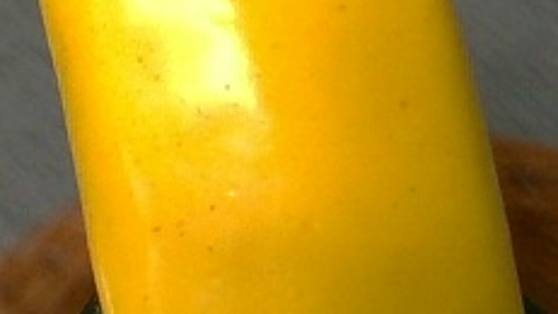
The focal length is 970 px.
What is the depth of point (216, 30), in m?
0.072
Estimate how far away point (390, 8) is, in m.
0.074
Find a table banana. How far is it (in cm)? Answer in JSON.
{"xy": [312, 300], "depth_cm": 6.9}
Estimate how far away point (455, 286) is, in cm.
7.2
